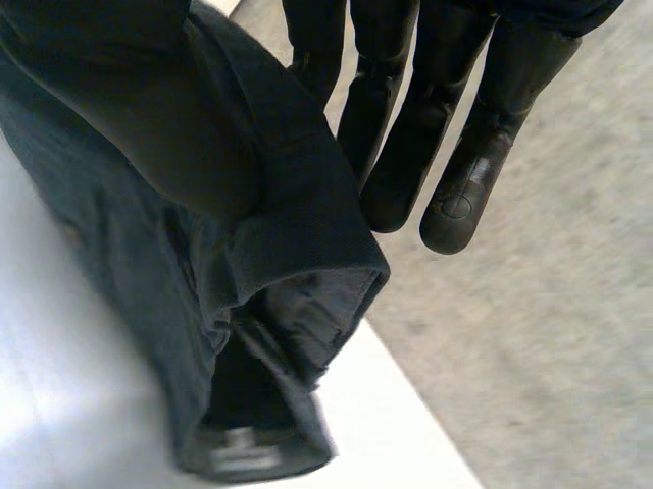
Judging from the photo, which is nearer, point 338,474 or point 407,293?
point 338,474

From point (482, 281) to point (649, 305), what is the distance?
21.5 cm

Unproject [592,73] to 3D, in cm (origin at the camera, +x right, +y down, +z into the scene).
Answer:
(39.1, -24.3, 57.8)

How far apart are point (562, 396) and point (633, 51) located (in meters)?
0.501

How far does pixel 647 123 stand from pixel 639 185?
8.5 cm

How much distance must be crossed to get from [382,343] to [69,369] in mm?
523

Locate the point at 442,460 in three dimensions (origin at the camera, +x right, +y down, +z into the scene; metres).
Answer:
(0.178, 0.329, 0.596)

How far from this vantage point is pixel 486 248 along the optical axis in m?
0.640

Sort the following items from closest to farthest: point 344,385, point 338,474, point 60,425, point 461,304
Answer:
1. point 60,425
2. point 338,474
3. point 344,385
4. point 461,304

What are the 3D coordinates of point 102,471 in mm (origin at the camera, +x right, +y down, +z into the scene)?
(-144, 151, 260)

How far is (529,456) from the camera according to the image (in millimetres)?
602

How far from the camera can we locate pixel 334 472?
0.412 metres

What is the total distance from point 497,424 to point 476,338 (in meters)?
0.135

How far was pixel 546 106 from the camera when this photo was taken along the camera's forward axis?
23.79 inches

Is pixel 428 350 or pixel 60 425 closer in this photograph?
pixel 60 425

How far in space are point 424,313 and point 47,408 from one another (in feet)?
1.810

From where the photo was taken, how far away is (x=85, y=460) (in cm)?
25.7

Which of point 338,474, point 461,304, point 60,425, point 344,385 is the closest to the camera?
point 60,425

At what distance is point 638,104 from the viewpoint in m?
0.551

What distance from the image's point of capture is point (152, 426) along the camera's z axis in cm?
30.3

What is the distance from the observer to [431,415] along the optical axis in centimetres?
67.1

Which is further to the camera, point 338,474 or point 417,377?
point 417,377

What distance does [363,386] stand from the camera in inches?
22.50
